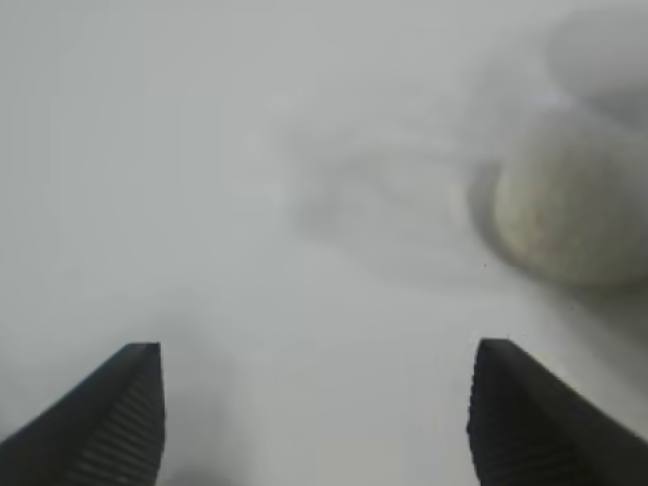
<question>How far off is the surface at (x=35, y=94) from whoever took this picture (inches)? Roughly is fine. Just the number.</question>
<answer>12</answer>
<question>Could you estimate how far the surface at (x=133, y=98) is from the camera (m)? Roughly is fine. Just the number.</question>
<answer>0.31</answer>
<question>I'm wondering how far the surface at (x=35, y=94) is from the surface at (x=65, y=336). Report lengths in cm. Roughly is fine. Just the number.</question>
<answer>13</answer>
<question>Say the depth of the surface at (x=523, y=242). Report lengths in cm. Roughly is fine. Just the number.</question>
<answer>25</answer>
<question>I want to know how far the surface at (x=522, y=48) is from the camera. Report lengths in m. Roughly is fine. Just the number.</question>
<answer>0.35</answer>
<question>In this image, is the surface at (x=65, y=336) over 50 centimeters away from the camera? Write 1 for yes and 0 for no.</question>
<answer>0</answer>
